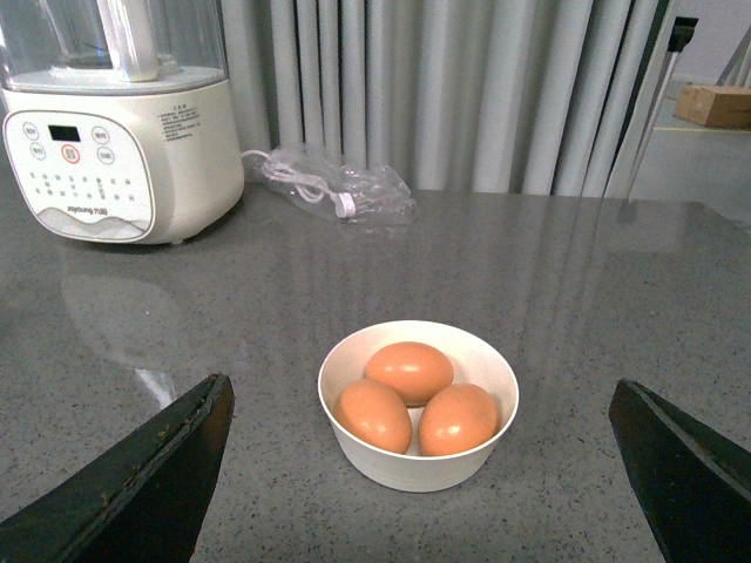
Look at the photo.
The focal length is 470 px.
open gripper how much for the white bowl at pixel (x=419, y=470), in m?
0.11

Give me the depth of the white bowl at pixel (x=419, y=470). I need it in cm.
24

